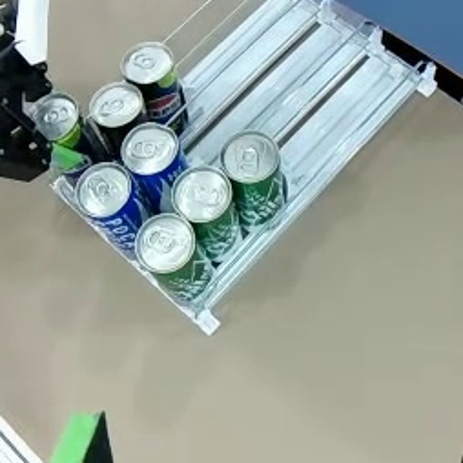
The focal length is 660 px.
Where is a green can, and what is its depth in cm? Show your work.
Pixel: (250, 159)
Edge pixels: (232, 185), (281, 170)
Apparent size = √((281 - 232)² + (185 - 170)²) = 51 px
Actual size ≈ 4.4 cm
Depth = focal length · actual size / apparent size = 660 · 4.4 / 51 = 56.9 cm
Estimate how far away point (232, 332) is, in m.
0.66
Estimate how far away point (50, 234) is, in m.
0.70
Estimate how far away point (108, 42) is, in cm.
77.6
